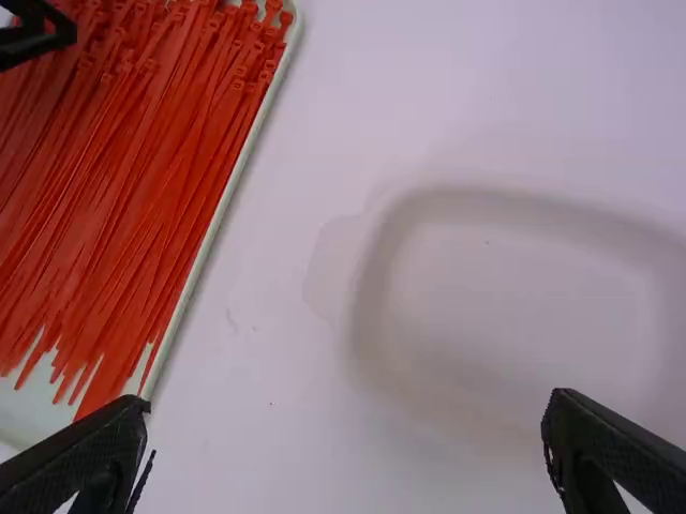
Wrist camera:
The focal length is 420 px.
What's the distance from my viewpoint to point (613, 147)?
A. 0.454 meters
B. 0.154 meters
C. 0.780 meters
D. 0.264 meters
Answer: D
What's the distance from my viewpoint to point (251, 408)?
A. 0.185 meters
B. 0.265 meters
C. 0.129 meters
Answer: B
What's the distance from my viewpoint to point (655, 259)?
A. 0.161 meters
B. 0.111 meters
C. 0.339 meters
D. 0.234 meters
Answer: D
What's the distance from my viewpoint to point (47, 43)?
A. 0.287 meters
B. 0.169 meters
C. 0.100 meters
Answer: A
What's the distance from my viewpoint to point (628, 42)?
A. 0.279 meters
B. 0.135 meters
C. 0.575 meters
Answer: A
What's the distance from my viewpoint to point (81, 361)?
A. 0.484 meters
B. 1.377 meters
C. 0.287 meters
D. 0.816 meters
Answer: C
